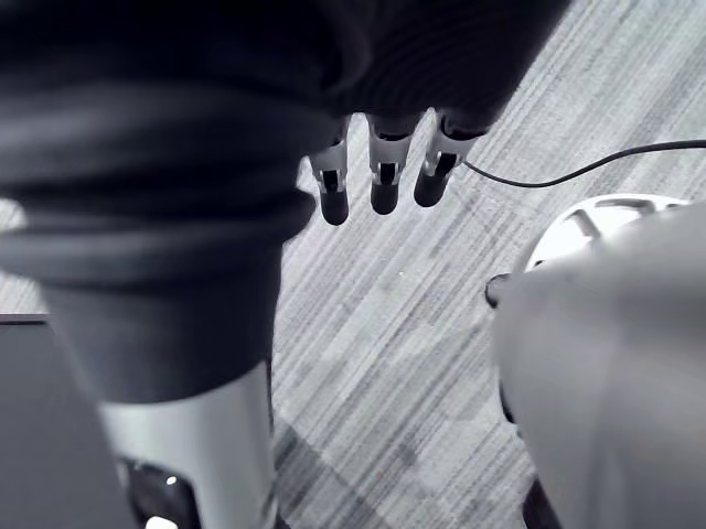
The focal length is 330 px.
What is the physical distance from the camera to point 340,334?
0.636 meters

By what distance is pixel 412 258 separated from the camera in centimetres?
61.0

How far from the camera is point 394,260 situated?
61.9cm

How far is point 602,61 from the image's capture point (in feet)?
1.754

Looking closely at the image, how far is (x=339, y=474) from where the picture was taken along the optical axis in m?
0.614

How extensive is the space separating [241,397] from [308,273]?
1.973 ft

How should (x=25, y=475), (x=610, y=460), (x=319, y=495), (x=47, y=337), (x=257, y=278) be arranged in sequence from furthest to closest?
(x=319, y=495) → (x=47, y=337) → (x=25, y=475) → (x=610, y=460) → (x=257, y=278)

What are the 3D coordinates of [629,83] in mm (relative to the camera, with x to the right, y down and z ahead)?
(451, -308, 521)

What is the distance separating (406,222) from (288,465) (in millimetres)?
518

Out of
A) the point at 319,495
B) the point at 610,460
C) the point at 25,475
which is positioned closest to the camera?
the point at 610,460

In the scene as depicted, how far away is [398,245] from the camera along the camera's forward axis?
24.37 inches

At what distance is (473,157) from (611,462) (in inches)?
21.24

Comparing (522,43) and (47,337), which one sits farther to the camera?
(47,337)

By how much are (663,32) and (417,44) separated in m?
0.750

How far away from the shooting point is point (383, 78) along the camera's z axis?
67 mm

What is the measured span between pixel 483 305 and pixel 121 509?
555 mm

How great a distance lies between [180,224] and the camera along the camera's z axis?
0.050 meters

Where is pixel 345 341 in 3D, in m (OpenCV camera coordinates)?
(0.004, 0.120, 0.632)

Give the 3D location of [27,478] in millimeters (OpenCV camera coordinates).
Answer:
(-307, 196, 318)

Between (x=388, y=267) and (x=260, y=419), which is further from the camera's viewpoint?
(x=388, y=267)

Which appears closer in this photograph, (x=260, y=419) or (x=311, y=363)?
(x=260, y=419)

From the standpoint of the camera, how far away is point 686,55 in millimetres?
498

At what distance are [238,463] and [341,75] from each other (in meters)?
0.082
